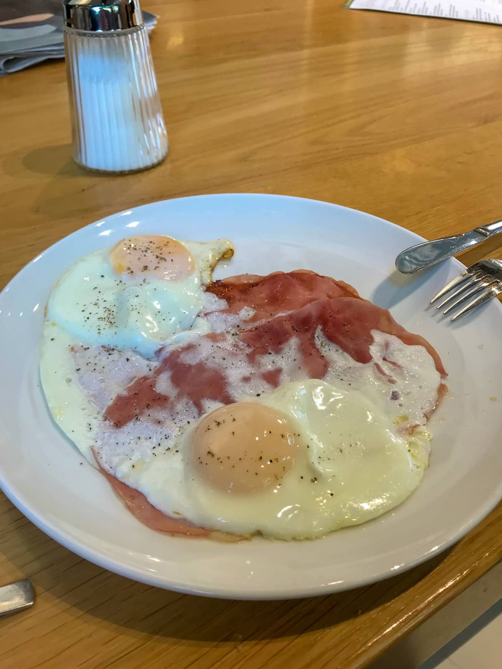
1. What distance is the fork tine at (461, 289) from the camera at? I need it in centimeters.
30.5
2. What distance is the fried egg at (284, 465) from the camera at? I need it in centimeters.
24.9
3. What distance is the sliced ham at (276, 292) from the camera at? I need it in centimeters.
32.0
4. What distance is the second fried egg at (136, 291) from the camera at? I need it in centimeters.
31.5
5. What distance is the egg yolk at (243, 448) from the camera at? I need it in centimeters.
25.3
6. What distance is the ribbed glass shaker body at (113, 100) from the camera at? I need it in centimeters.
36.8
